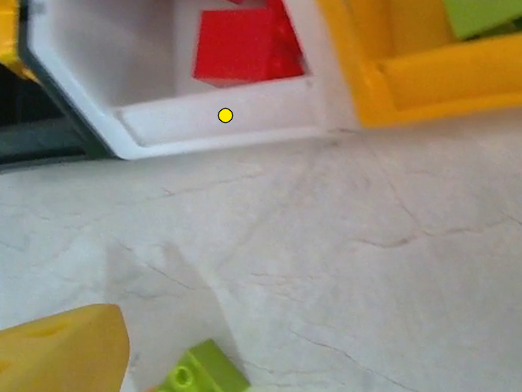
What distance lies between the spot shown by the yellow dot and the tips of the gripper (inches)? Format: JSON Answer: {"estimate_in": 4.9}
